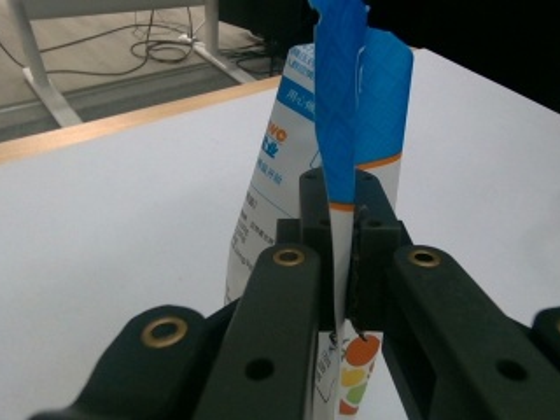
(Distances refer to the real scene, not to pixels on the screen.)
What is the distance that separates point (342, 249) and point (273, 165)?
0.180 ft

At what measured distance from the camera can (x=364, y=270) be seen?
0.082 metres

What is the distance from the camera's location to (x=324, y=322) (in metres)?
0.085

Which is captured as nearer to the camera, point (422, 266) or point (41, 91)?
point (422, 266)

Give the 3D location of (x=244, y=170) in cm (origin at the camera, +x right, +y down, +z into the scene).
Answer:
(-2.8, -3.2, 31.0)

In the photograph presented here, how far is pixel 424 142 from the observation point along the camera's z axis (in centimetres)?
37.7

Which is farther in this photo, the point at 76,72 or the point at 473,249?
the point at 76,72

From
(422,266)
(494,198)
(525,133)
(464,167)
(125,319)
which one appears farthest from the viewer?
(525,133)

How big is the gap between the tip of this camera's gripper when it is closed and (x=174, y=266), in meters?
0.154

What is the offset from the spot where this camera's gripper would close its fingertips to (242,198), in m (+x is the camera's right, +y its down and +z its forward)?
(-0.046, -0.010, 0.176)

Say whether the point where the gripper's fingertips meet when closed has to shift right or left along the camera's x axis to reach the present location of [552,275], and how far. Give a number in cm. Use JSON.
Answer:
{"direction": "right", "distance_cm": 18.5}

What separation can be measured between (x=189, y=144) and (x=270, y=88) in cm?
15.0

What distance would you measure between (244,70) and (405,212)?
5.610 ft

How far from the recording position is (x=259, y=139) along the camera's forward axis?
0.345 m

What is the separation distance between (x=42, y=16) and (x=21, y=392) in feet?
5.064

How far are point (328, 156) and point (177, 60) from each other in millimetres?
1990

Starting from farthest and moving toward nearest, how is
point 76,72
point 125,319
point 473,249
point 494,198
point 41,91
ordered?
point 76,72 → point 41,91 → point 494,198 → point 473,249 → point 125,319

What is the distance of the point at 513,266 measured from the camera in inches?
10.62

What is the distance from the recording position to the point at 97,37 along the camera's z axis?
1923 millimetres

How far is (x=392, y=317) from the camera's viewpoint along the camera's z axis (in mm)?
76

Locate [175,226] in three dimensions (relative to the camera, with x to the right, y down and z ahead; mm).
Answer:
(-69, 11, 259)

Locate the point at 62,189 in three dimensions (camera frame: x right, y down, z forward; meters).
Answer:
(-0.148, -0.014, 0.271)

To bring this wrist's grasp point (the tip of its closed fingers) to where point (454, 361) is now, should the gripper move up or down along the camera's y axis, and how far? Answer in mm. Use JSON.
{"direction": "down", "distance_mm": 19}

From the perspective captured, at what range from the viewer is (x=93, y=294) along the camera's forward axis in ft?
0.713

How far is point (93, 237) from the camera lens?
0.245m

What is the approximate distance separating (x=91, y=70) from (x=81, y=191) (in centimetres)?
167.1

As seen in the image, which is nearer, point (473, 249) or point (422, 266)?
point (422, 266)
